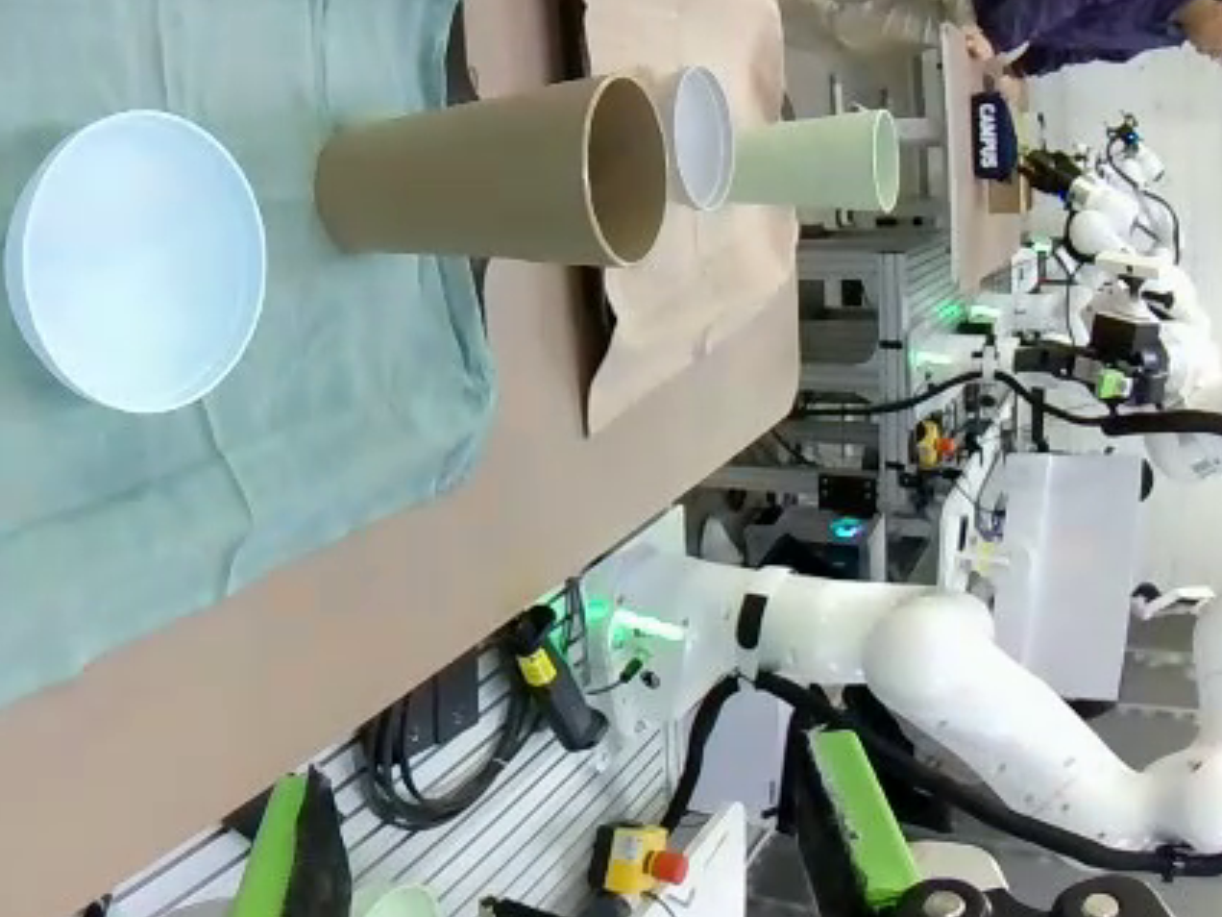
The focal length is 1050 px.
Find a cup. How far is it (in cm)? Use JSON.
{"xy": [549, 171], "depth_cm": 46.0}
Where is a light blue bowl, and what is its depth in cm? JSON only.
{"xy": [136, 263], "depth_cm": 41.5}
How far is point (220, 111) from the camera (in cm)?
48.9
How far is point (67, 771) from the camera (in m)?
0.440
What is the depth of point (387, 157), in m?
0.511
